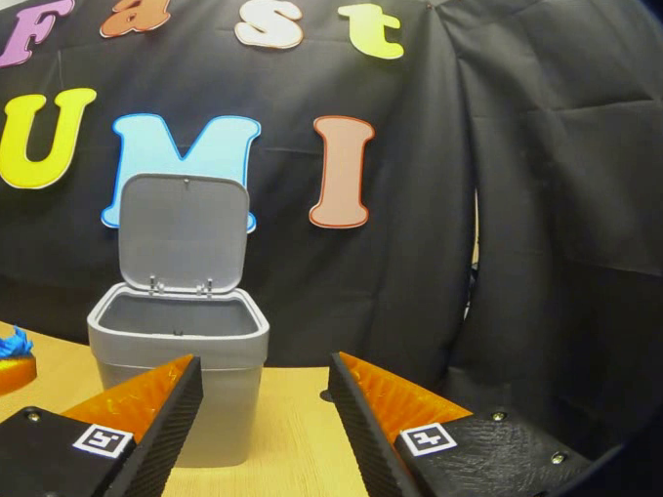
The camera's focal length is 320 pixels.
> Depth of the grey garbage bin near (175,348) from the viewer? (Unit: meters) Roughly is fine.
The estimated depth of the grey garbage bin near (175,348) from the camera is 0.25 m.
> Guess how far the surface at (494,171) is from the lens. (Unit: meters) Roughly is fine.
The camera is separated from the surface at (494,171) by 0.70 m.
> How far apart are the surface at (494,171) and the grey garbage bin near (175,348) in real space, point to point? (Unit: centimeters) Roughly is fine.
Measured in 3D, the distance from the surface at (494,171) to the grey garbage bin near (175,348) is 78 cm.
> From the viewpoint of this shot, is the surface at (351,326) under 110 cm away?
yes
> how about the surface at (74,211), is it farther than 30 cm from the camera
yes
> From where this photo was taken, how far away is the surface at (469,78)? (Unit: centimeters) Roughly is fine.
The camera is separated from the surface at (469,78) by 71 cm.
